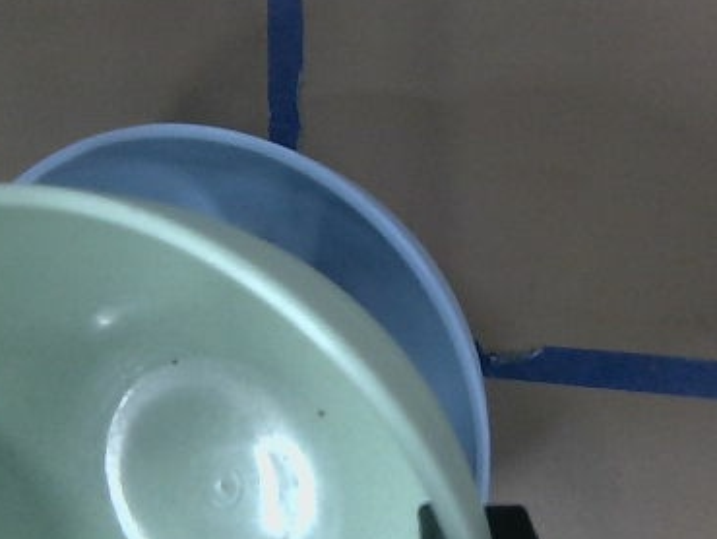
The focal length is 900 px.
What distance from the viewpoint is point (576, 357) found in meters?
0.226

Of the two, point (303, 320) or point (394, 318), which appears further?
point (394, 318)

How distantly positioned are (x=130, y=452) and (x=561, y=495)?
10.9 cm

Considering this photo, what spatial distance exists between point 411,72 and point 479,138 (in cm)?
2.5

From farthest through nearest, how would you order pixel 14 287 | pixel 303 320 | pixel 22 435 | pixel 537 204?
pixel 537 204 → pixel 22 435 → pixel 14 287 → pixel 303 320

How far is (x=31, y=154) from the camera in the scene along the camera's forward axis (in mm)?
271

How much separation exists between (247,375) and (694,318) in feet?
0.356

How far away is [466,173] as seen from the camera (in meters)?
0.229

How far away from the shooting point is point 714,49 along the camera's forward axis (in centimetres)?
20.4

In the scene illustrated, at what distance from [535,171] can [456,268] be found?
0.032 meters

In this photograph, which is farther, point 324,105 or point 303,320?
point 324,105

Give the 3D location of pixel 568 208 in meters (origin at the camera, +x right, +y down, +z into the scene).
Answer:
(0.052, -0.015, 0.221)

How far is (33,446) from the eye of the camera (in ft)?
0.639

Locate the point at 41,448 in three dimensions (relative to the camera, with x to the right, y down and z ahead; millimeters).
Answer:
(-67, 38, 195)

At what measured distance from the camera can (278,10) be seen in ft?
0.783

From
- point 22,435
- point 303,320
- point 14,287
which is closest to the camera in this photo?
point 303,320

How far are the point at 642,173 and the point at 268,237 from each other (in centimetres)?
9.7

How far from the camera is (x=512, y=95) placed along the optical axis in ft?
0.726

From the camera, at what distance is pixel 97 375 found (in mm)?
193

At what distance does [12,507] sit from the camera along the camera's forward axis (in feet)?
0.635

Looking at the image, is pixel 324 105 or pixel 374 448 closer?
pixel 374 448

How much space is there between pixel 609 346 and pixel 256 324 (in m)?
0.095

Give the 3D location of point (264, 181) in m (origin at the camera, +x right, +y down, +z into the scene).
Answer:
(-0.025, -0.024, 0.241)
